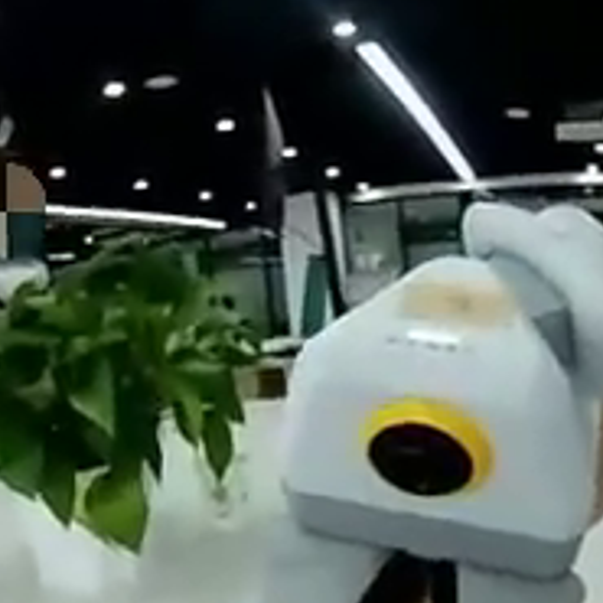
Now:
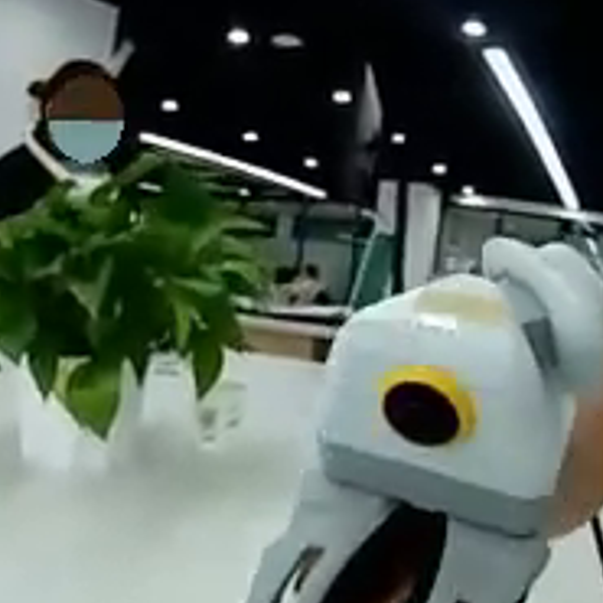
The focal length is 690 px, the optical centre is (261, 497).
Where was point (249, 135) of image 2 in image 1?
[139, 183]
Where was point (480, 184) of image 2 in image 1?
[375, 177]
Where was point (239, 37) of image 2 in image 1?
[115, 89]
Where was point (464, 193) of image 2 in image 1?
[360, 190]
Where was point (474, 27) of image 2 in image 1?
[344, 27]
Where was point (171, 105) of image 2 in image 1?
[59, 172]
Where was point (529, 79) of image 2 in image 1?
[406, 64]
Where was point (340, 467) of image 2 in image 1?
moved
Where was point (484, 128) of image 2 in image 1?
[369, 122]
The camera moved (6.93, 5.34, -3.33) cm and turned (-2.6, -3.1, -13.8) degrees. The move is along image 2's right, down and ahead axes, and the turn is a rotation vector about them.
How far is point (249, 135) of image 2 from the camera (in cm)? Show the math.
In image 1: (139, 183)
Lens distortion: too large to triangulate
Depth by eye ≈ 510.1 cm
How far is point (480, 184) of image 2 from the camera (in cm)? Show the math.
In image 1: (375, 177)
Lens distortion: too large to triangulate
Depth by eye ≈ 530.1 cm
